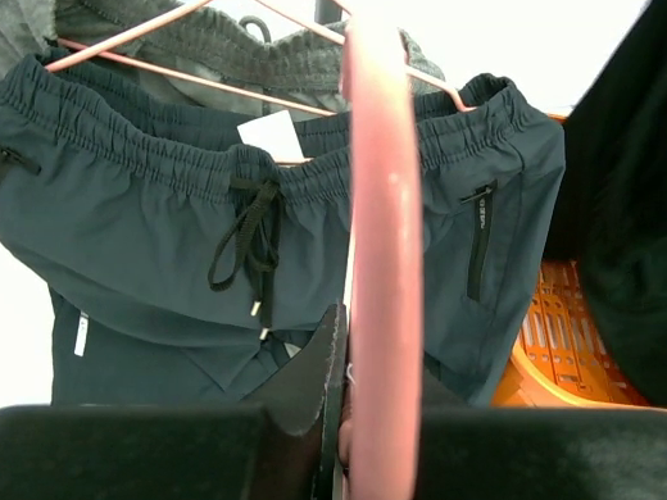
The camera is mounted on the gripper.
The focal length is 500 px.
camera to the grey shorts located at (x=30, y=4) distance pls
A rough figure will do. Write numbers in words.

Three hundred six millimetres.

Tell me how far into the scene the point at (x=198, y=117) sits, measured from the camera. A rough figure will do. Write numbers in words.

Three hundred forty-three millimetres.

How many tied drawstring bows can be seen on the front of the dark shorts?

Just one

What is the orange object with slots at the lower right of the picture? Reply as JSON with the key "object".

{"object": "basket"}

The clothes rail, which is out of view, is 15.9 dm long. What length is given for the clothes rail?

15.9 dm

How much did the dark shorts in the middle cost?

The photo doesn't show what the shorts cost, so I can't tell.

